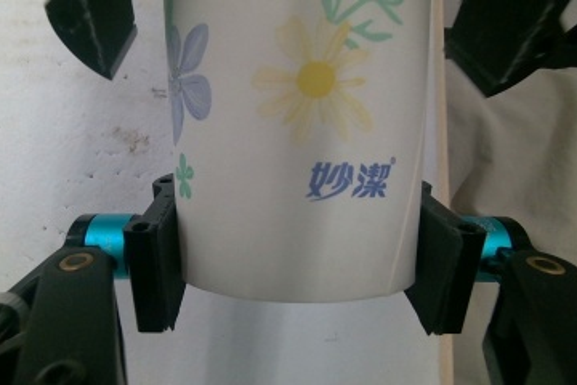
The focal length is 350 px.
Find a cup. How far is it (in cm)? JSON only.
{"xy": [294, 161], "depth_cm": 5.4}
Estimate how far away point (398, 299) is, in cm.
19.2
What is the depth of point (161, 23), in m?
0.202
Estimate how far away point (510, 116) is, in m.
0.324
